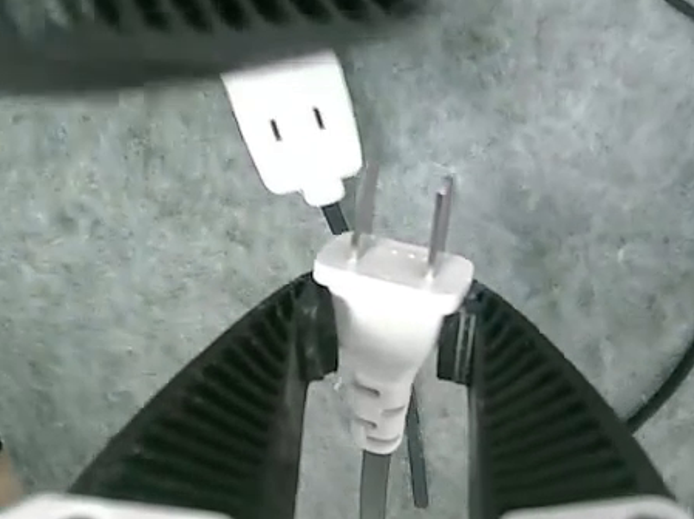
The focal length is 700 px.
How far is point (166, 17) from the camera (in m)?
0.067
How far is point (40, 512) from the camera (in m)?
0.072
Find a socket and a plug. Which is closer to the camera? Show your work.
Socket: at (291, 127), depth ≈ 18.7 cm
Plug: at (390, 266), depth ≈ 11.5 cm
Depths: 11.5 < 18.7
Closer to the camera: plug
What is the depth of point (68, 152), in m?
0.203
